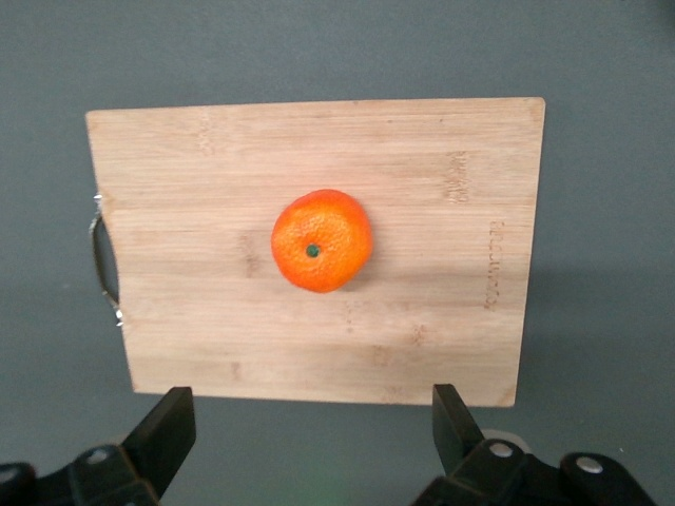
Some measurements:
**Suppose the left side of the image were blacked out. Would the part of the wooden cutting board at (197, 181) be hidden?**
Yes.

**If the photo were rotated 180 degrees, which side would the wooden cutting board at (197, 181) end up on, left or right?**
Right.

